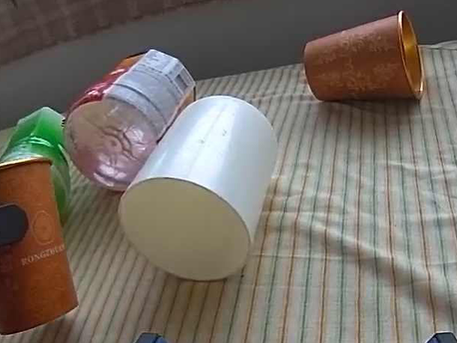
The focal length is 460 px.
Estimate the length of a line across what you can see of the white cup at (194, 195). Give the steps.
Real size ≈ 11.0 cm
Edge pixels: (169, 273), (228, 96)
Size in the image = √((228 − 169)² + (273 − 96)²) = 187 px
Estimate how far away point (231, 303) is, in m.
0.241
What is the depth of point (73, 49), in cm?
54.8
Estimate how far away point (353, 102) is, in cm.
37.1
